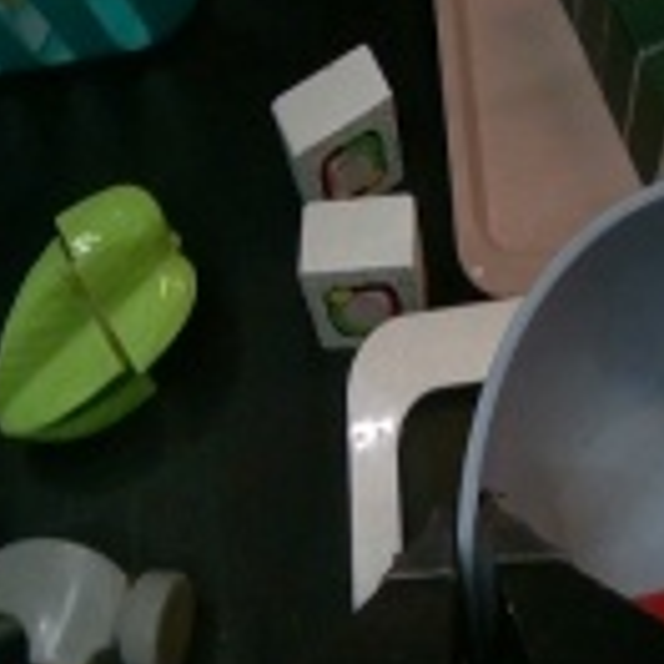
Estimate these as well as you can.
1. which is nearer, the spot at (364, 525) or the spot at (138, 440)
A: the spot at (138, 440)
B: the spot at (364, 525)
B
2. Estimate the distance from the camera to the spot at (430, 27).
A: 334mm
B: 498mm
A
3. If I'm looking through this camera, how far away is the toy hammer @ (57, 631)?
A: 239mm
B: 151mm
A
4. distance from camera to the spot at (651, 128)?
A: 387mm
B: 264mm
B
